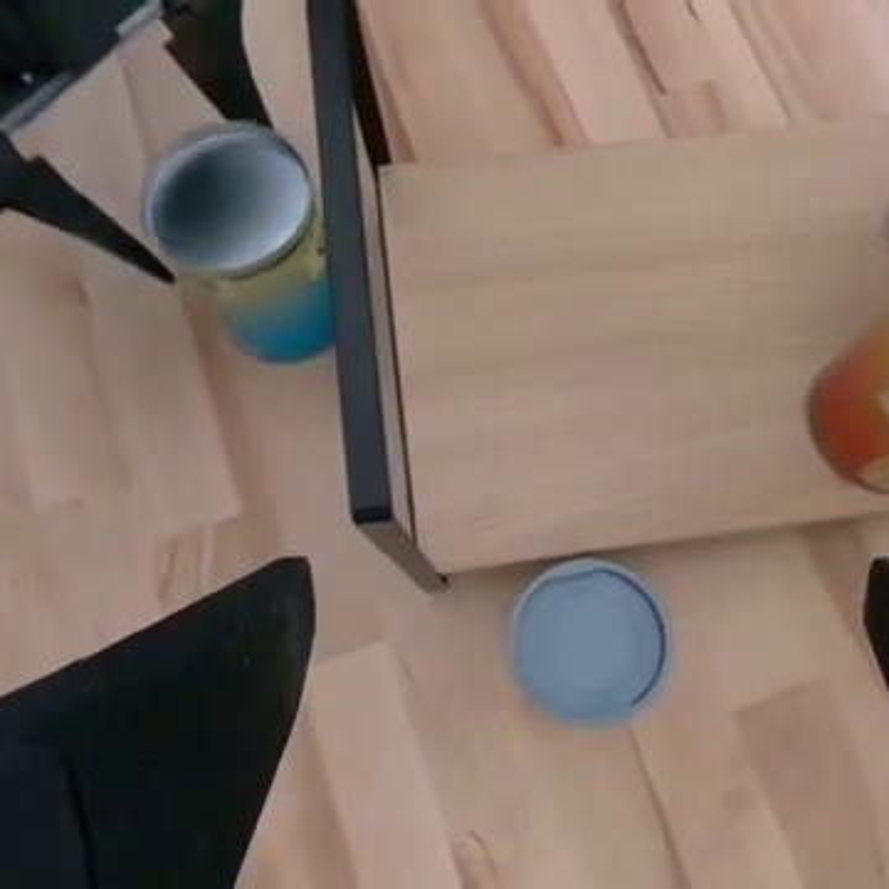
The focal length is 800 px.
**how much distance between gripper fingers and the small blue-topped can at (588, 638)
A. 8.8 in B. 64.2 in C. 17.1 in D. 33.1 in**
A. 8.8 in

